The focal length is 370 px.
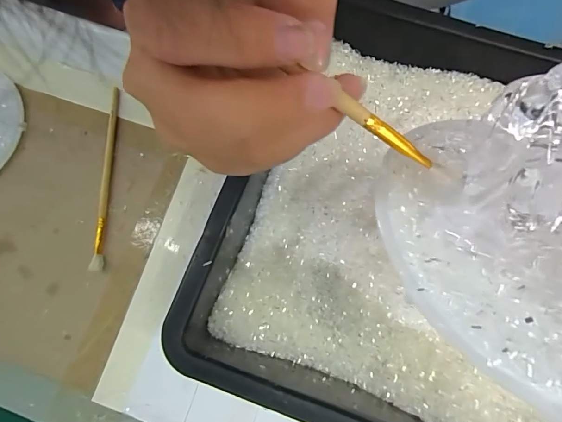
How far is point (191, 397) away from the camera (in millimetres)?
288

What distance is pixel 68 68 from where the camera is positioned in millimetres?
343

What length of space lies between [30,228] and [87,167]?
2.77 inches

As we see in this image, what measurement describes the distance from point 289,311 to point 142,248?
0.451ft

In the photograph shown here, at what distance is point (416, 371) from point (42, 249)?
313 millimetres

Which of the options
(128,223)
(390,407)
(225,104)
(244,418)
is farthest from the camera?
(128,223)

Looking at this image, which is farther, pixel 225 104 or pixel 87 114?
pixel 87 114

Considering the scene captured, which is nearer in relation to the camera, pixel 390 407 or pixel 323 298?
pixel 390 407

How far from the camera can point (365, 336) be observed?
0.276m

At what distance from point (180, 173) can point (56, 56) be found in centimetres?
17.3

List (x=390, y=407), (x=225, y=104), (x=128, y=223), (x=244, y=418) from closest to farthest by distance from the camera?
1. (x=225, y=104)
2. (x=390, y=407)
3. (x=244, y=418)
4. (x=128, y=223)

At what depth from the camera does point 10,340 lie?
295 millimetres

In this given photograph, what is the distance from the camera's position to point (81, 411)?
0.288 meters

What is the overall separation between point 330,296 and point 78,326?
207 mm

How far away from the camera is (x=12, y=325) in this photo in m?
0.296

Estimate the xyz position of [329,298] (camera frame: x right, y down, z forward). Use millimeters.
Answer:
(38, 70, 293)

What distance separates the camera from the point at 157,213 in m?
0.319

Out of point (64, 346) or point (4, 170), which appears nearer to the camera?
point (64, 346)

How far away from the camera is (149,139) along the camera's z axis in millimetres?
328

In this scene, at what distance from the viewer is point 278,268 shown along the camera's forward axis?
0.947ft

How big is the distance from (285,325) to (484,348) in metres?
0.173

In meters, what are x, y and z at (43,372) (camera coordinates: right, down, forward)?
(-0.190, 0.129, 0.291)

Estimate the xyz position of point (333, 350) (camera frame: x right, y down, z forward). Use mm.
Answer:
(40, 106, 280)
